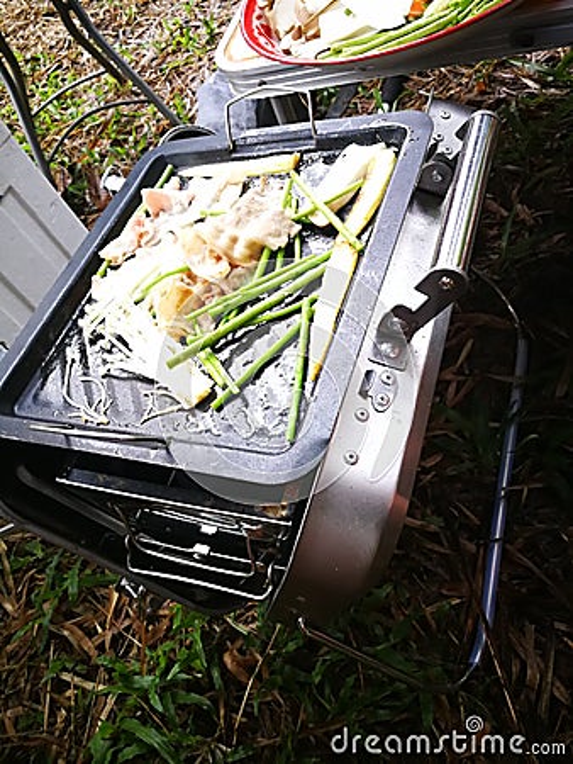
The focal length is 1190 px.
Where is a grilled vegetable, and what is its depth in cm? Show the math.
Position in the image: (348, 255)
Opposite edges: (309, 376), (385, 146)
Span in pixels = √((385 − 309)² + (376 − 146)²) = 242 px
Actual span ≈ 15.5 cm
Distance = focal length × actual span / span in pixels = 1190 × 15.5 / 242 = 76.2 cm
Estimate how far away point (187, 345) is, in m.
0.764
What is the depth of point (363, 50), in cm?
94.4
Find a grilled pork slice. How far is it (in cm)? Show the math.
Position in the image: (248, 228)
Opposite edges: (205, 243), (287, 214)
Span in pixels = √((287 − 205)² + (243 − 214)²) = 87 px
Actual span ≈ 5.8 cm
Distance = focal length × actual span / span in pixels = 1190 × 5.8 / 87 = 79.3 cm
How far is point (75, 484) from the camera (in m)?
0.790
